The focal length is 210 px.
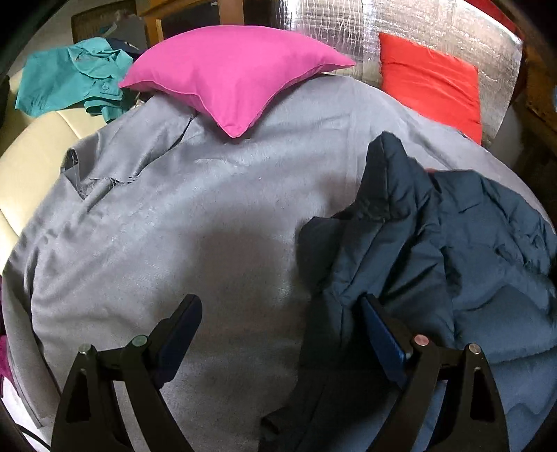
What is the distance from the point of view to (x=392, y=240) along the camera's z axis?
0.358 ft

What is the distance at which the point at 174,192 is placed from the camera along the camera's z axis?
0.786 feet

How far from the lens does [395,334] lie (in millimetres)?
72

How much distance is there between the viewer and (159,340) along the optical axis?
6.8 cm

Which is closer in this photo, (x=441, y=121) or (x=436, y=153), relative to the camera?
(x=436, y=153)

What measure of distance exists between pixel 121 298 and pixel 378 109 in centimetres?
52.2

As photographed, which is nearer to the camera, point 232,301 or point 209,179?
point 232,301

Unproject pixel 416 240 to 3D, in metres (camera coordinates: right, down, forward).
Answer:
(0.085, 0.001, 0.112)

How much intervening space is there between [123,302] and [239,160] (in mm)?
220

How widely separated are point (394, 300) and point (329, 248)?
0.197 feet

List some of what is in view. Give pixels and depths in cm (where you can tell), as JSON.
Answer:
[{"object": "pink cushion", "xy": [229, 70], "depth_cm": 22.7}, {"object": "padded navy jacket", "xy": [487, 243]}, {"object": "cream sofa", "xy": [31, 156]}, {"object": "grey cover", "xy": [208, 208], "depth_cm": 22.2}, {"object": "red cushion", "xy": [432, 80]}, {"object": "teal shirt", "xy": [66, 80]}]

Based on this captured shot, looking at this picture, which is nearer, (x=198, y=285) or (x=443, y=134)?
(x=198, y=285)

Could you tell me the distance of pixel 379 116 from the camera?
13.56 inches

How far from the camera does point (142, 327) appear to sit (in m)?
0.145

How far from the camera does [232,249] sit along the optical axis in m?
0.190

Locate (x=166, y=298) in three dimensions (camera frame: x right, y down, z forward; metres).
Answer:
(-0.096, 0.052, 0.162)

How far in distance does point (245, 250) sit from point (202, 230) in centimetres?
5.3

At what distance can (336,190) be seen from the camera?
0.776ft
